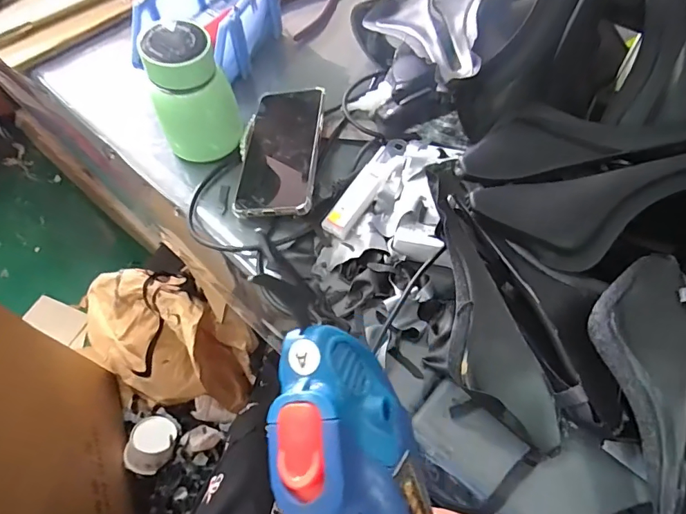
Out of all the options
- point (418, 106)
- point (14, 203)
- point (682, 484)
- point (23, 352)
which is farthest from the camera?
point (14, 203)

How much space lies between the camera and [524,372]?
0.338m

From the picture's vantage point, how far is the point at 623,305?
0.328 metres

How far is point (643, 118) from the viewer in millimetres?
393

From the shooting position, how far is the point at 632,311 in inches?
12.88

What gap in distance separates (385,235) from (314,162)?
0.102 metres

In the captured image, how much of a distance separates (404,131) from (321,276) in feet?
0.591

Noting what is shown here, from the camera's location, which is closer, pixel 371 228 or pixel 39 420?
pixel 371 228

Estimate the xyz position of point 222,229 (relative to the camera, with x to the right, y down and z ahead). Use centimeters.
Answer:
(-11.9, -2.7, 44.3)

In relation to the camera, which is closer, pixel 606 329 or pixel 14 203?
pixel 606 329

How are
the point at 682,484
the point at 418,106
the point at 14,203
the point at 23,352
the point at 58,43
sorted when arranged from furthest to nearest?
the point at 14,203
the point at 23,352
the point at 58,43
the point at 418,106
the point at 682,484

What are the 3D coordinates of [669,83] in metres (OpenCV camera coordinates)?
(0.278, -0.148, 0.381)

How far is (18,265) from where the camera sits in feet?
4.766

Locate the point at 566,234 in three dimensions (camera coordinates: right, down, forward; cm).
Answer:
(17.9, -1.8, 35.9)

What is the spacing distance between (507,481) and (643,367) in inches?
4.98

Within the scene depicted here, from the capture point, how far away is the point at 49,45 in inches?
23.24

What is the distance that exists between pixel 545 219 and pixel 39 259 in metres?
1.616

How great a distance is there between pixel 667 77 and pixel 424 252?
0.828ft

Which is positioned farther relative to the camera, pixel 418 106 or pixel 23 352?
pixel 23 352

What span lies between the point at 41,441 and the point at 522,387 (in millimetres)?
848

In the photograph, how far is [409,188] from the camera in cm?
42.8

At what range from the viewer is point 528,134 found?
1.298 ft

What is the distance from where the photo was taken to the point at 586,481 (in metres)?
0.330
